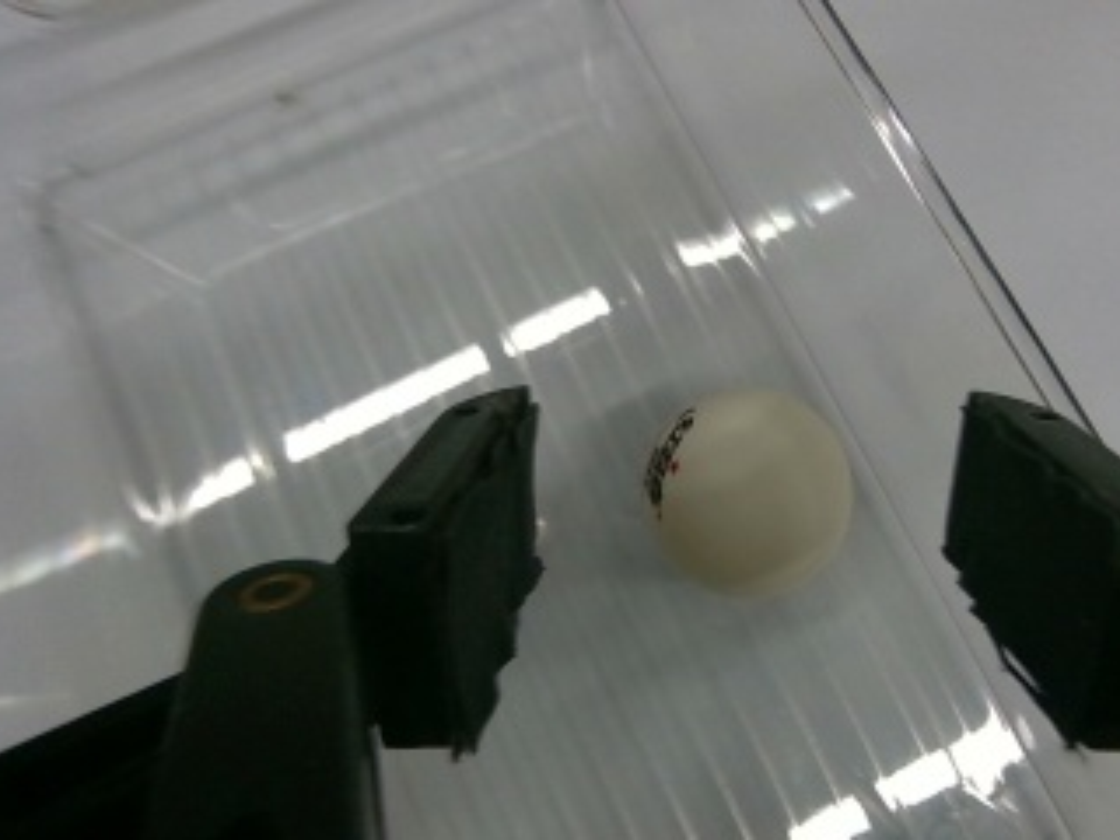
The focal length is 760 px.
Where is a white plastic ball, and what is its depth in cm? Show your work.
Location: (747, 488)
Opposite edges: (724, 393), (777, 588)
Size in the image = √((777 - 724)² + (588 - 393)²) = 202 px
Physical size ≈ 4.2 cm
Depth = focal length × physical size / size in the image = 760 × 4.2 / 202 = 15.8 cm
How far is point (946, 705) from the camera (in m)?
0.164
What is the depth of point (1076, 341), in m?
0.180
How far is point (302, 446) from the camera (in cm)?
17.3
